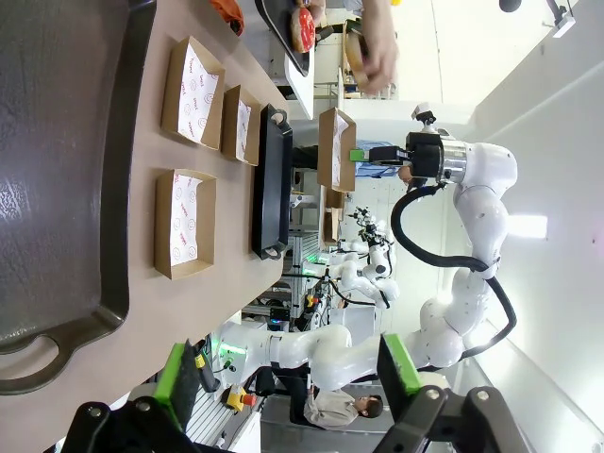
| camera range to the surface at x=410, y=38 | 426.9 centimetres |
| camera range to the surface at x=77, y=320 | 28.4 centimetres |
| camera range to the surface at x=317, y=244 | 290.8 centimetres |
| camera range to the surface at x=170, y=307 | 47.6 centimetres |
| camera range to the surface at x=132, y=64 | 31.4 centimetres |
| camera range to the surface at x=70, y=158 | 26.7 centimetres |
